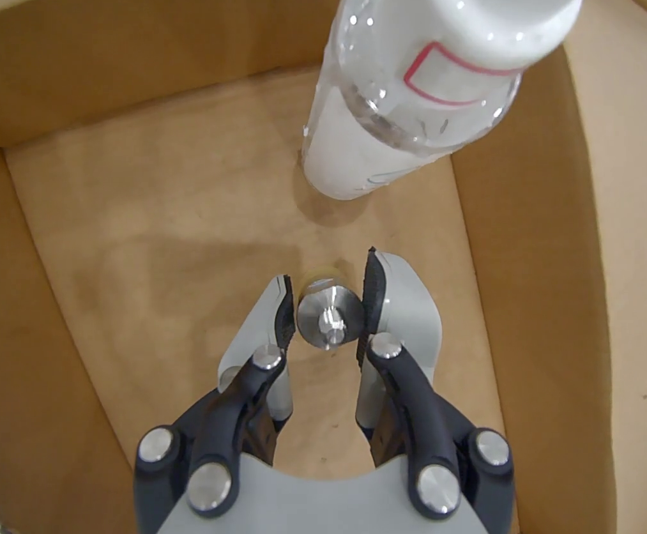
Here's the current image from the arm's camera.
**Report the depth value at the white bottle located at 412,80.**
48 mm

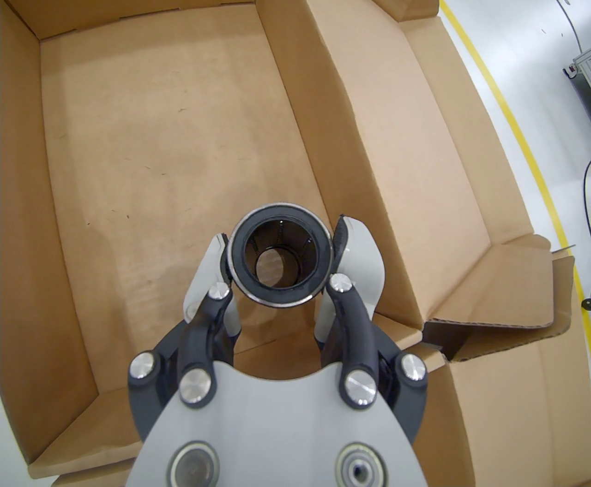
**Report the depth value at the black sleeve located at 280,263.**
176 mm

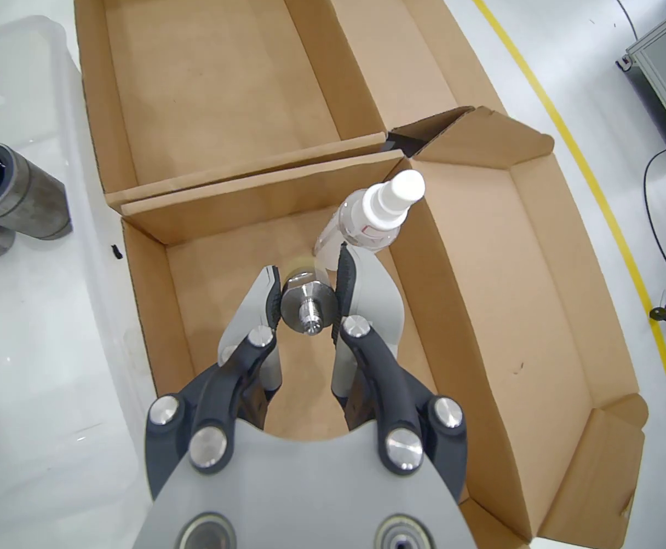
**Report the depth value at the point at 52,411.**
186 mm

